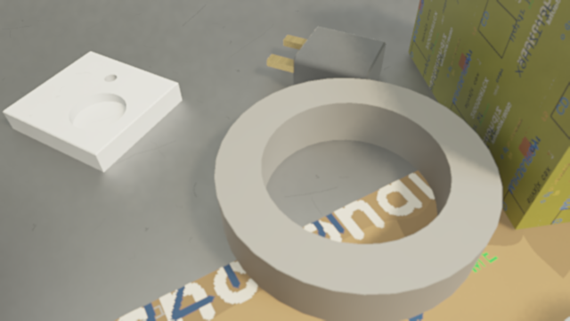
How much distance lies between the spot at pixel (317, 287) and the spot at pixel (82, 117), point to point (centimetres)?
around 15.5 cm
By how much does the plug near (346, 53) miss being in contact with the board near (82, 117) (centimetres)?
around 5.1 cm
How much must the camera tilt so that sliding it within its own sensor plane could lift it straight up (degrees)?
around 47 degrees
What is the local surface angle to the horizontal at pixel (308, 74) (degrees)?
around 90 degrees
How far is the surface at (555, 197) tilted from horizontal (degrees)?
around 90 degrees
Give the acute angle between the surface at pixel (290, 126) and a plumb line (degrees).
around 0 degrees
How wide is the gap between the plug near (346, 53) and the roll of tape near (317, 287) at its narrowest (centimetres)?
around 0.6 cm
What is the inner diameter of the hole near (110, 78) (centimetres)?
around 0.7 cm
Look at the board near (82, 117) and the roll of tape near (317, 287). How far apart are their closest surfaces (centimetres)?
around 5.2 cm
